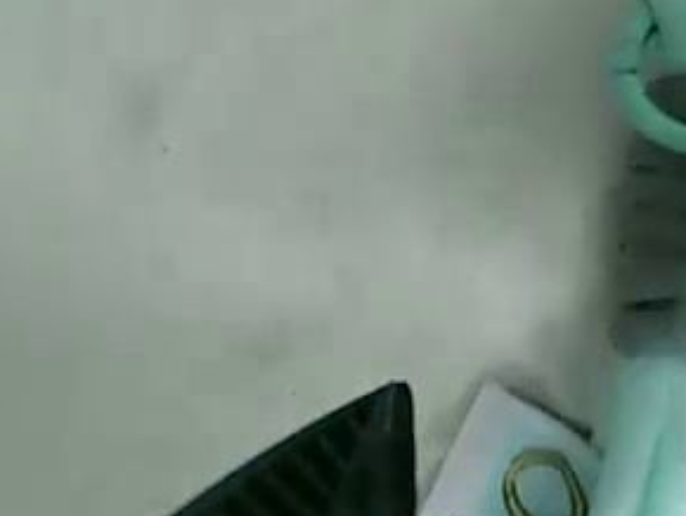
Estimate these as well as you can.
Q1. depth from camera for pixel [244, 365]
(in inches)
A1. Around 6.2 in.

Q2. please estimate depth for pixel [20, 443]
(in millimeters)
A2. I'd estimate 164 mm.

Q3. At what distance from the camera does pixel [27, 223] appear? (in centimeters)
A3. Close to 15.7 cm.

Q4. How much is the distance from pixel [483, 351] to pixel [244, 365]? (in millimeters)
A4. My estimate is 35 mm.

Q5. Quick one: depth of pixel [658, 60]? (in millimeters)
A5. Looks like 139 mm.

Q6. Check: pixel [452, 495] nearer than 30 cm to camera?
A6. Yes.

